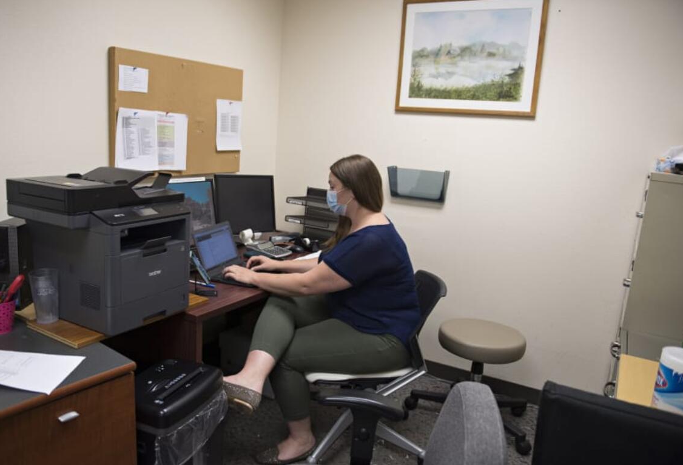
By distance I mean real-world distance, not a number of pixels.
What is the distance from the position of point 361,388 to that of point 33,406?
121cm

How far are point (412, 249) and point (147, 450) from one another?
1920 millimetres

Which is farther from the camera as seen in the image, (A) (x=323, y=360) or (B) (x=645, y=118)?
(B) (x=645, y=118)

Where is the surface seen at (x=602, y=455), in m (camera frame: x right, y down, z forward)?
(0.47, 0.40, 0.92)

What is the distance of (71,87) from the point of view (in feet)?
6.80

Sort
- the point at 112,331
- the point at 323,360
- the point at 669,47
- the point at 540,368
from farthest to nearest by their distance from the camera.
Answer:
1. the point at 540,368
2. the point at 669,47
3. the point at 323,360
4. the point at 112,331

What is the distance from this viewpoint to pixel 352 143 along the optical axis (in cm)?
313

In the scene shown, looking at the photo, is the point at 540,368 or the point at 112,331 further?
the point at 540,368

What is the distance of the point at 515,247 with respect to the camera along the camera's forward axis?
2.78 meters

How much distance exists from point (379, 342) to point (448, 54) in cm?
167

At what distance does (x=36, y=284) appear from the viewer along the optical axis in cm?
162

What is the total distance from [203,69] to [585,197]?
6.93 ft

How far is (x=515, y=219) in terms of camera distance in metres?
2.76

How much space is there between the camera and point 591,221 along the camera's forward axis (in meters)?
2.61

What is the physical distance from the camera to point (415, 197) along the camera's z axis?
9.79 feet

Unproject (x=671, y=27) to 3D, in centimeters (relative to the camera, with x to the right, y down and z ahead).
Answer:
(154, -96, 237)

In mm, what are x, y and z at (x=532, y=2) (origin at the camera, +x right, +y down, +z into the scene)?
(976, -1171, 2575)

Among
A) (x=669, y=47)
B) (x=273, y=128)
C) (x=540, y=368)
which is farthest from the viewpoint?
(x=273, y=128)

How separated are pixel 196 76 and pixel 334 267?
1.35 m

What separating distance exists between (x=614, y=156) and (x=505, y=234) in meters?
0.65

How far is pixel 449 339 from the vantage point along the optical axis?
2.49 m

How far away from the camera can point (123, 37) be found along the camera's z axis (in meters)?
2.24

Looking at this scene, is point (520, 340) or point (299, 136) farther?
point (299, 136)
